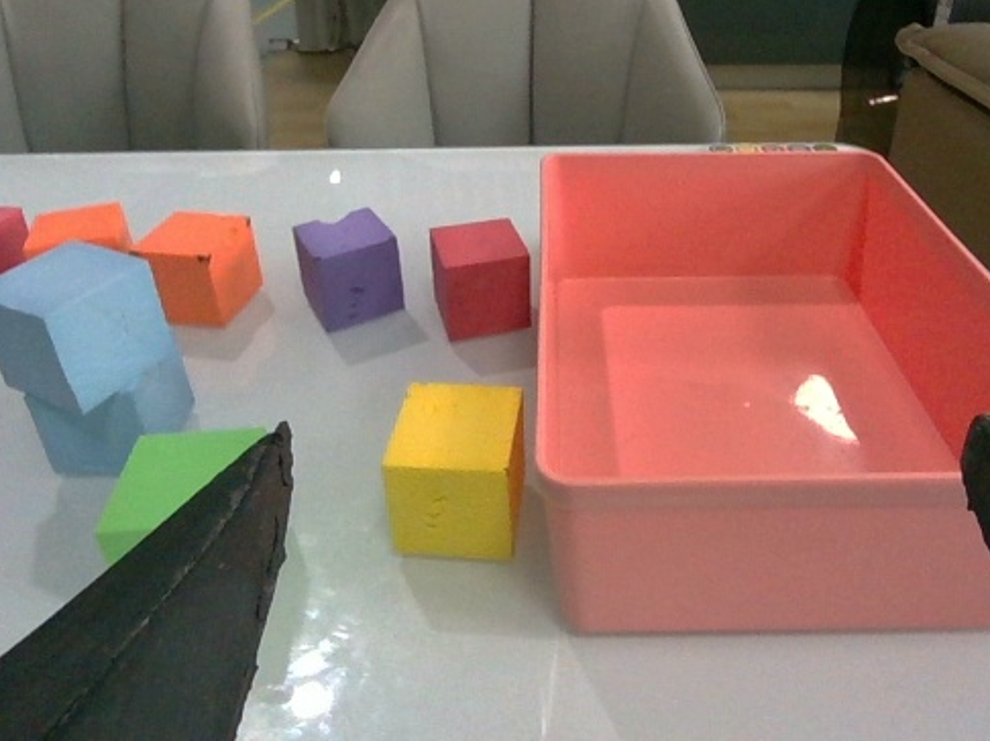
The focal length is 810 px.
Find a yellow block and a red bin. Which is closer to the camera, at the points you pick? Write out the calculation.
Yellow block: pixel (457, 469), depth ≈ 37.2 cm
Red bin: pixel (773, 560), depth ≈ 33.3 cm
Depths: 33.3 < 37.2
Closer to the camera: red bin
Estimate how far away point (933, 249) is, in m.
0.488
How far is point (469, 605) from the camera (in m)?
0.386
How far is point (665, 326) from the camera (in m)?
0.575
